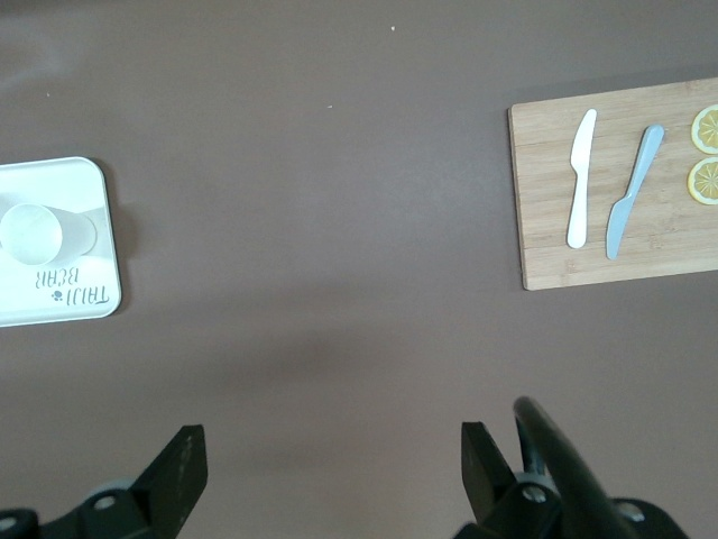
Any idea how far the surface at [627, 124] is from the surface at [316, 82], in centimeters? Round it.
40 centimeters

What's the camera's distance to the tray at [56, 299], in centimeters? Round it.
60 centimeters

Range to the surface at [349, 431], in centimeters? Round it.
61 centimeters

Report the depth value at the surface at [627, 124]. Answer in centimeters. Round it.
54 centimeters

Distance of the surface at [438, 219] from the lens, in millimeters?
574 millimeters

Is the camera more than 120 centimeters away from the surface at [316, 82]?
no

